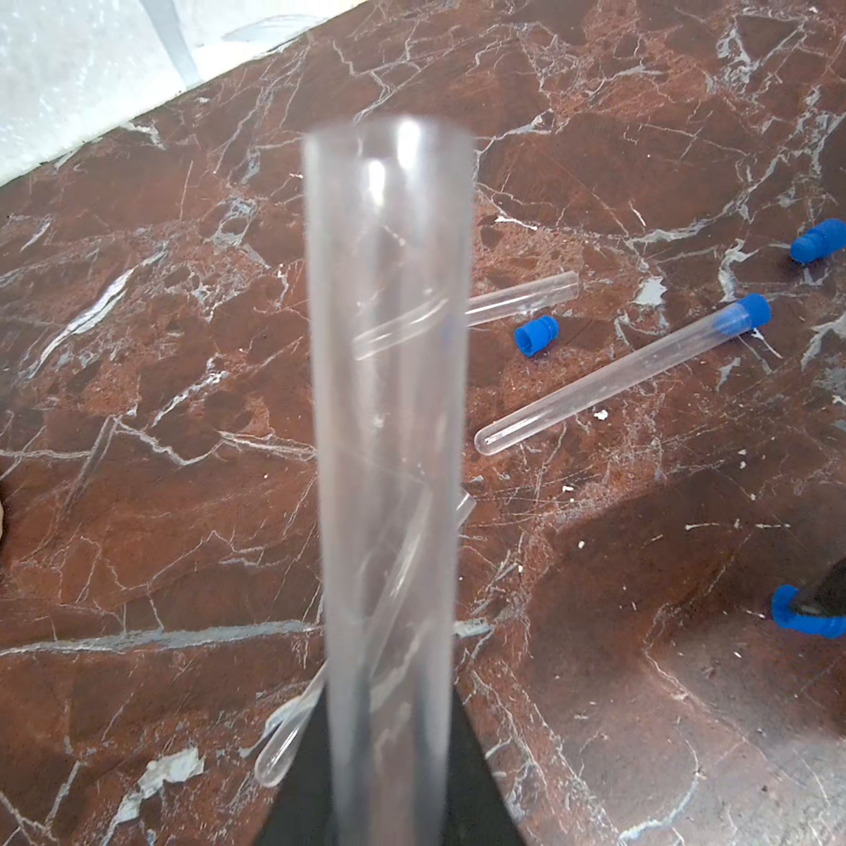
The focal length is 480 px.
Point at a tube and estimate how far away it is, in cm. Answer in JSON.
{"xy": [740, 315], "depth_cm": 23.9}
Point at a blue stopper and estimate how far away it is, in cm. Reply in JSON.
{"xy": [534, 336], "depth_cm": 25.6}
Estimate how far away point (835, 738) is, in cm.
18.3
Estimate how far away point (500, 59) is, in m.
0.365
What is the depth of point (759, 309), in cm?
23.8
